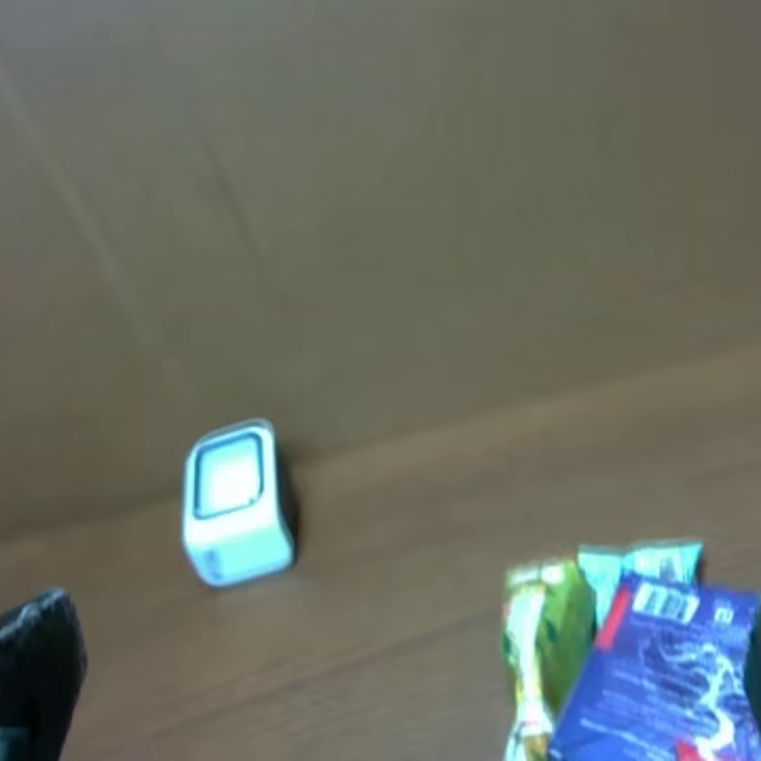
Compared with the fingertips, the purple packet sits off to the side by 11.8 cm right.
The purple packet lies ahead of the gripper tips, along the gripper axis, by 16.1 cm.
